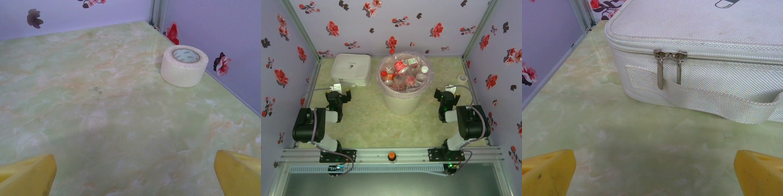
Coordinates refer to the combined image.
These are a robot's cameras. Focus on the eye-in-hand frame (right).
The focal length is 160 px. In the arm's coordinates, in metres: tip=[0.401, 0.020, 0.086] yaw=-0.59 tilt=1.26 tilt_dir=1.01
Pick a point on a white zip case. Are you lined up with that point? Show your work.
White zip case: pixel (705, 61)
Spot straight below the gripper: (661, 182)
Offset right in the image ≈ 0.043 m
Offset up in the image ≈ 0.071 m
Image right, in the arm's axes = (cos(yaw), sin(yaw)) = (cos(-0.59), sin(-0.59)) = (0.831, -0.556)
Image up, in the arm's axes = (-sin(yaw), cos(yaw)) = (0.556, 0.831)
Move = offset right × image right + offset up × image up = 0.043 × (0.831, -0.556) + 0.071 × (0.556, 0.831) = (0.075, 0.035) m
Target = tip + move = (0.401, 0.020) + (0.075, 0.035) = (0.476, 0.055) m
Length of the move = √(0.075² + 0.035²) = 0.083 m
Lined up (within 0.02 m)? 0.083 ≥ 0.02, so no
